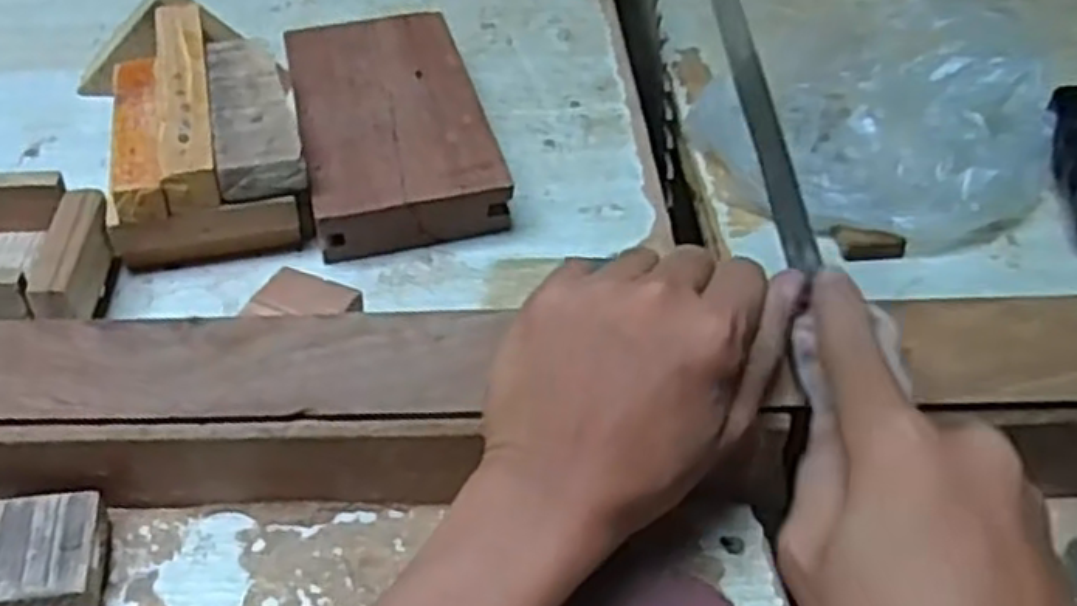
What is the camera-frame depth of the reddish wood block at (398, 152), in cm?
52.5
